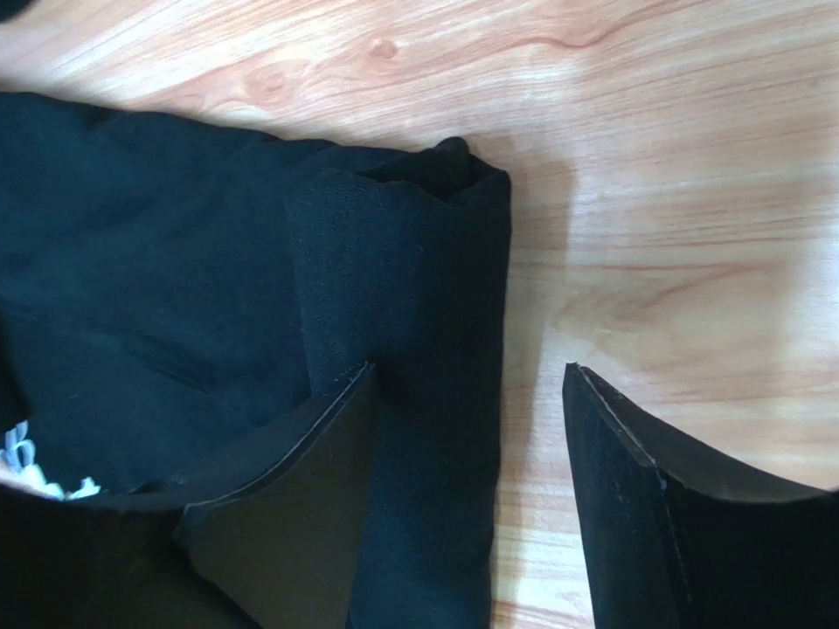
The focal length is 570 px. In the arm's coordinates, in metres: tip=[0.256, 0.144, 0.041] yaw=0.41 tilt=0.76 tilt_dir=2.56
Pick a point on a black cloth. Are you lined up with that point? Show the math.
Black cloth: pixel (176, 263)
Spot straight below the gripper: (478, 370)
Gap right in the picture ≈ -0.135 m
Gap up in the picture ≈ 0.018 m
Picture right, in the arm's axes = (cos(yaw), sin(yaw)) = (cos(0.41), sin(0.41)) = (0.917, 0.399)
Picture up, in the arm's axes = (-sin(yaw), cos(yaw)) = (-0.399, 0.917)
Move = gap right · picture right + gap up · picture up = -0.135 · (0.917, 0.399) + 0.018 · (-0.399, 0.917) = (-0.131, -0.037) m
Goal = tip + move = (0.256, 0.144) + (-0.131, -0.037) = (0.125, 0.107) m
Length of the move = √((-0.131)² + (-0.037)²) = 0.136 m
Lined up (within 0.02 m)? 0.136 ≥ 0.02, so no
